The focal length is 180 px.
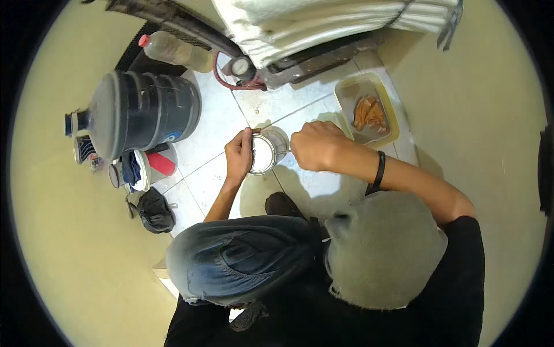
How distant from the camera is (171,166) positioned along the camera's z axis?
670 millimetres

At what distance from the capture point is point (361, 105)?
16.86 inches

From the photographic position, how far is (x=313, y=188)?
577 millimetres

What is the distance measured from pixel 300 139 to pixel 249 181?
0.366 meters

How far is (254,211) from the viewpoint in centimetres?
67.5

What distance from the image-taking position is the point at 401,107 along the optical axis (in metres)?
0.436

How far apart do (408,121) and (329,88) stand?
273 mm

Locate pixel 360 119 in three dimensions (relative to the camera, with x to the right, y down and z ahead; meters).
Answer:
(0.213, -0.142, 0.439)

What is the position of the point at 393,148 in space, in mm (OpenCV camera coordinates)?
(358, -72, 486)

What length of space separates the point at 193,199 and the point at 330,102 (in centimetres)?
67.9

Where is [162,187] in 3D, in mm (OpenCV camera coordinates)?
(-633, 84, 775)

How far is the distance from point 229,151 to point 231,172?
0.178 ft

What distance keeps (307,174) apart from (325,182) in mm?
64

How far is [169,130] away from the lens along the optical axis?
1.585 ft

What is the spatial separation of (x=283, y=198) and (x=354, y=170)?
0.373 meters

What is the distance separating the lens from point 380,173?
0.219m

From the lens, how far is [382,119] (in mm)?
423

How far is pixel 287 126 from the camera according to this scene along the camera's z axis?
21.17 inches
